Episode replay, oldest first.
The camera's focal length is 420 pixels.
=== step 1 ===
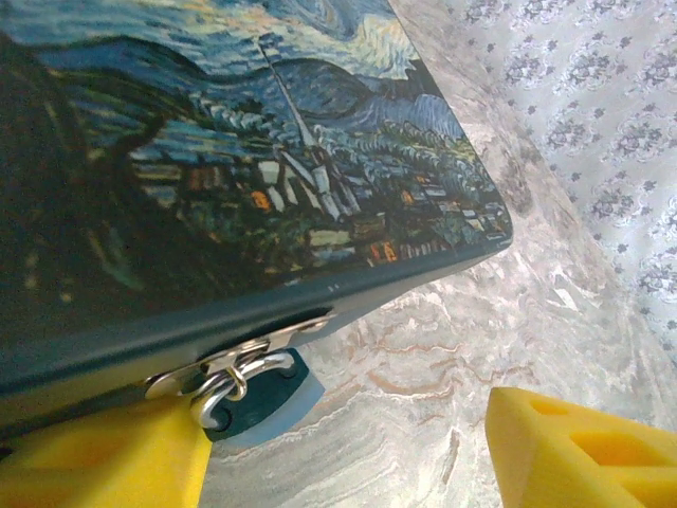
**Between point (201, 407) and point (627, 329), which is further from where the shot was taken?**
It would be point (627, 329).

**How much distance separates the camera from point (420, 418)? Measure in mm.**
It's about 165 millimeters away.

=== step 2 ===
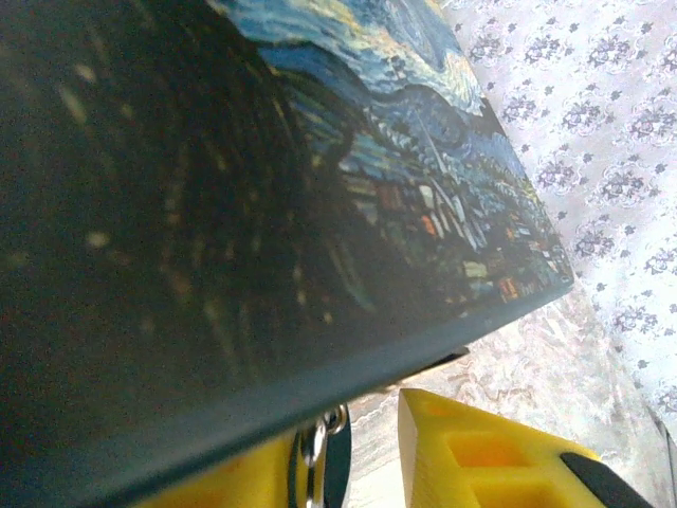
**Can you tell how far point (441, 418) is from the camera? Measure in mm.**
Depth: 74 millimeters.

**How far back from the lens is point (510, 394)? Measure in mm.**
About 232 millimeters from the camera.

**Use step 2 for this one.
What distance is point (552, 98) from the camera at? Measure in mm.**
Its depth is about 609 millimeters.

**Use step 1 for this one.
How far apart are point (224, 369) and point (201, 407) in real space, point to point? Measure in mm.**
The distance is about 10 millimeters.

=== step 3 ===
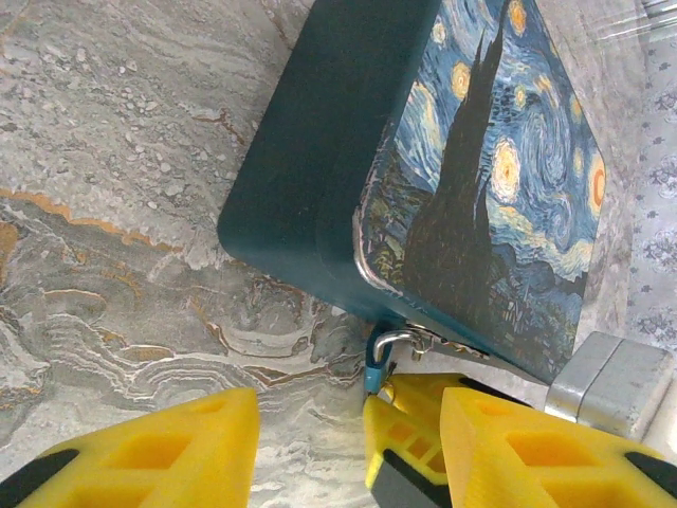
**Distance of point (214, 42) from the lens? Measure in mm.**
It's roughly 147 millimeters from the lens.

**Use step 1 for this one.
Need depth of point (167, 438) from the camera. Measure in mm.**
Somewhere near 71 millimeters.

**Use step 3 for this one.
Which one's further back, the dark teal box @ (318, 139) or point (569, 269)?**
The farther one is point (569, 269).

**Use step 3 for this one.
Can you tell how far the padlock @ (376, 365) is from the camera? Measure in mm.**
Depth: 196 millimeters.

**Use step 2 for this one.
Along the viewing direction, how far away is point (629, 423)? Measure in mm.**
Maybe 413 millimeters.

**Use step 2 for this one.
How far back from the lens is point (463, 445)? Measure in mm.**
It's about 70 millimeters away.

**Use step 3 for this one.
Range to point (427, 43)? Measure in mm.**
112 millimeters, roughly.

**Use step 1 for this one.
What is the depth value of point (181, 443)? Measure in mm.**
Its depth is about 77 millimeters.

